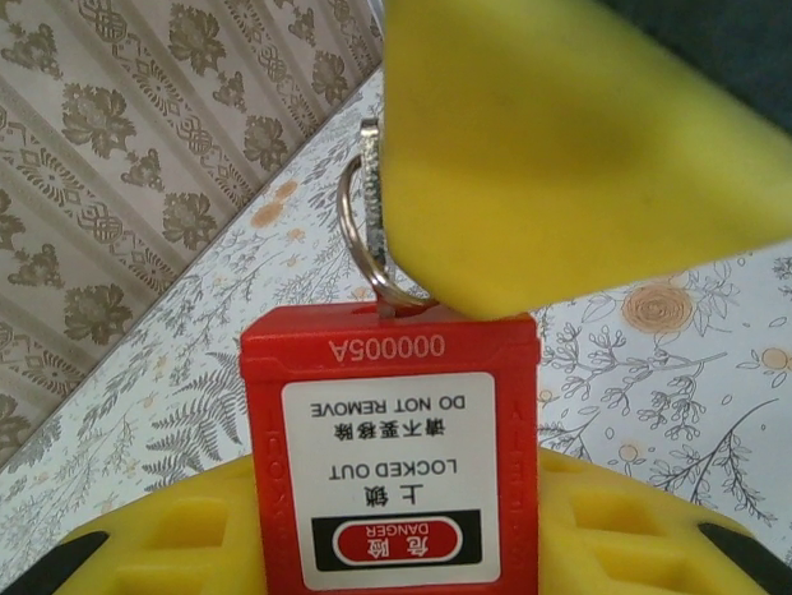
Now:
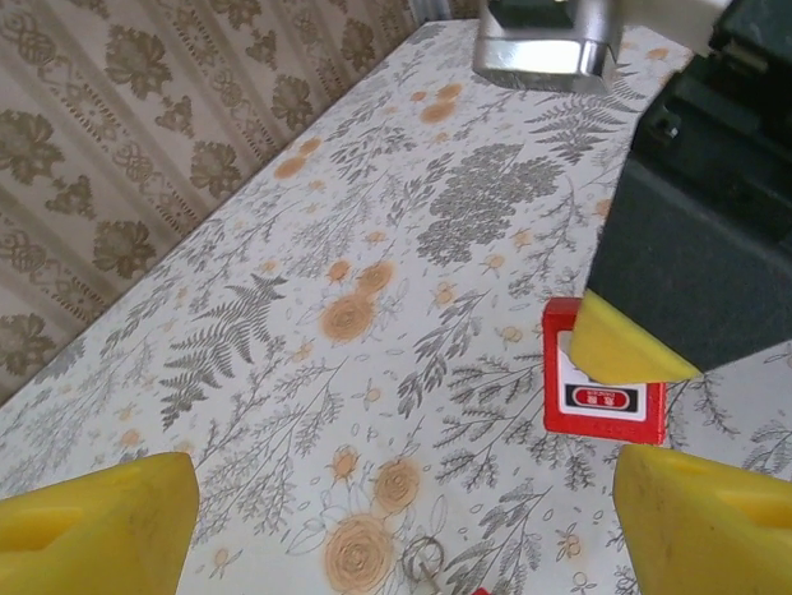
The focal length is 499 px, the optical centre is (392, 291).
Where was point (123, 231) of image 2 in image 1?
[95, 296]
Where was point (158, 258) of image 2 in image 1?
[135, 320]
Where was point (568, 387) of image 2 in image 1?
moved
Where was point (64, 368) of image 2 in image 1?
[39, 453]
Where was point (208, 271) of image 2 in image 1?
[188, 335]
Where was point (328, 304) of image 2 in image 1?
hidden
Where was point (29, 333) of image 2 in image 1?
[1, 416]
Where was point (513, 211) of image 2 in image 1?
hidden
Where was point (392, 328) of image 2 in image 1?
hidden
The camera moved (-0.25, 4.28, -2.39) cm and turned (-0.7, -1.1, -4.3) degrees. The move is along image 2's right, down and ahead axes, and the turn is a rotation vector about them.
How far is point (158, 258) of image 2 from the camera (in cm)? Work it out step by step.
Match in image 1: (135, 320)
Lens distortion: small
Without the rotation = (135, 320) rotated by (0.7, 1.1, 4.3) degrees = (146, 295)
Disparity in y = 295 - 258 = 37 px
Pixels from centre = 295 - 291 = 4 px
Depth = (focal length * move down - pixels from centre * move ahead) / disparity = (499 * 4.28 - 4 * (-2.39)) / 37 = (2135.72 - (-9.56)) / 37 = 2145.28 / 37 = 58.0 cm
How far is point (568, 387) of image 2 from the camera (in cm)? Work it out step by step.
Match in image 1: it moved, so can't triangulate
Depth by eye ~ 16.9 cm
